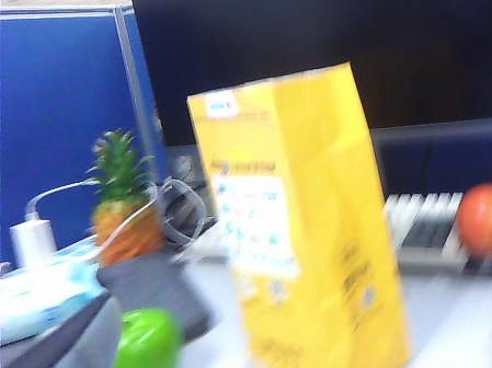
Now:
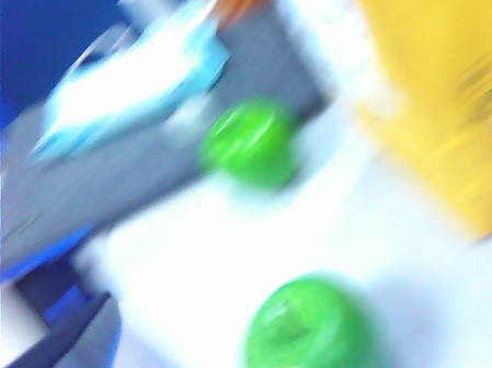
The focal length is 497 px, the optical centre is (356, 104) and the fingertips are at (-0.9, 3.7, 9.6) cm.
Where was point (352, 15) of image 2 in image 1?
[276, 201]
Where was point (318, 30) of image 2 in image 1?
[240, 225]
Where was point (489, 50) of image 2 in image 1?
[358, 236]
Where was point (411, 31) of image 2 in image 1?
[316, 209]
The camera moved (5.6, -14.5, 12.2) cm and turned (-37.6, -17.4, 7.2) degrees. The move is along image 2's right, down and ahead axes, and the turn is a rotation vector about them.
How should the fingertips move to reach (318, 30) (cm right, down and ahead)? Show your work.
Same point in image 1: (240, 225)
Lens distortion: small
With the camera's turn undone = (240, 225) rotated by (37.6, 17.4, -7.2) degrees = (391, -113)
Parallax in y = -113 - 30 = -143 px
Pixels from centre = -113 - 104 = -217 px
Depth = (focal length * move down - pixels from centre * move ahead) / parallax = (497 * (-14.5) - (-217) * 12.2) / (-143) = (-7206.5 - (-2647.4)) / (-143) = -4559.1 / (-143) = 31.9 cm
Right of the camera = (x - centre x) * depth / focal length = (318 - 356) * 31.9 / 497 = -2.4 cm
Down from the camera = (y - centre y) * depth / focal length = (30 - 104) * 31.9 / 497 = -4.7 cm
Offset = (right, down, depth) - fingertips = (-2.4, -4.7, 31.9) - (-0.9, 3.7, 9.6) = (-1.5, -8.4, 22.3) cm
Between the fingers? no
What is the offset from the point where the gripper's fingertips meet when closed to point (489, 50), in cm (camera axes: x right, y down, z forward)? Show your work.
Same point in image 1: (358, 236)
Lens distortion: small
With the camera's turn undone = (358, 236) rotated by (37.6, 17.4, -7.2) degrees = (520, -121)
Parallax in y = -121 - 50 = -171 px
Pixels from centre = -121 - 104 = -225 px
Depth = (focal length * move down - pixels from centre * move ahead) / parallax = (497 * (-14.5) - (-225) * 12.2) / (-171) = (-7206.5 - (-2745)) / (-171) = -4461.5 / (-171) = 26.1 cm
Right of the camera = (x - centre x) * depth / focal length = (489 - 356) * 26.1 / 497 = 7.0 cm
Down from the camera = (y - centre y) * depth / focal length = (50 - 104) * 26.1 / 497 = -2.8 cm
Offset = (right, down, depth) - fingertips = (7.0, -2.8, 26.1) - (-0.9, 3.7, 9.6) = (7.9, -6.5, 16.5) cm
Between the fingers? no
